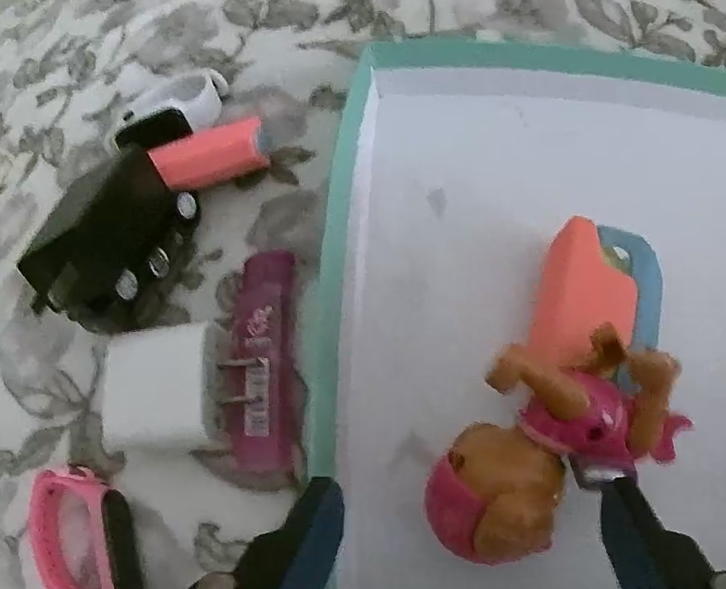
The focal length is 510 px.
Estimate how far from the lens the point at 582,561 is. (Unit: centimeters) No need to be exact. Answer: 14 centimeters.
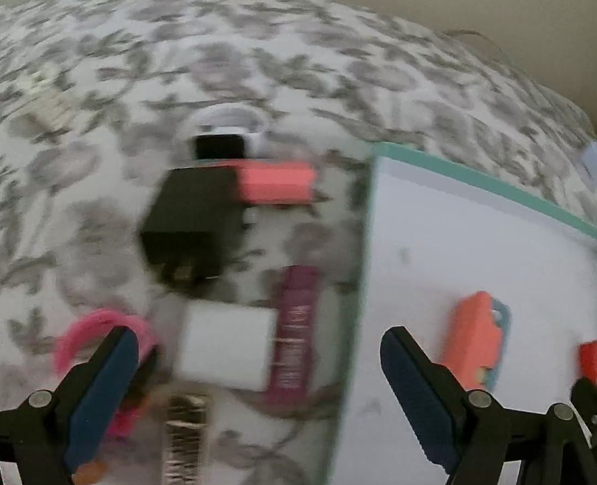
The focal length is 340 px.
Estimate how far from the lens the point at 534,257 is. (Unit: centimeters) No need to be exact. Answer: 23 centimeters.
